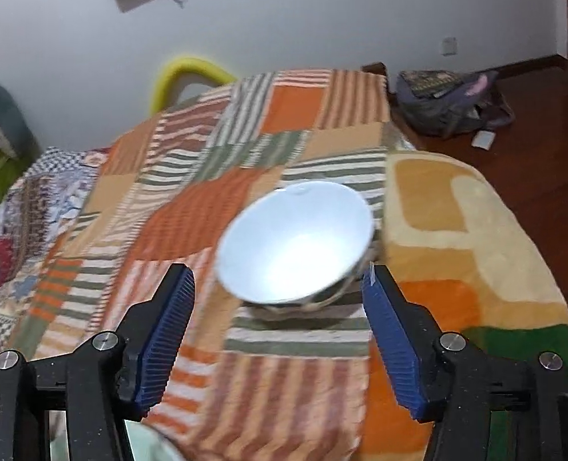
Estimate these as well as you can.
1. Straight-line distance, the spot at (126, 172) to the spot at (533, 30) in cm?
209.7 cm
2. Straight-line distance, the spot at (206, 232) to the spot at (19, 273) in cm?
70.9 cm
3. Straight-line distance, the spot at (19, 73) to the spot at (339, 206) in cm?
178.3 cm
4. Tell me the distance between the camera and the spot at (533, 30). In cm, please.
136.8 cm
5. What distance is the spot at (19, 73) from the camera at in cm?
124.8 cm
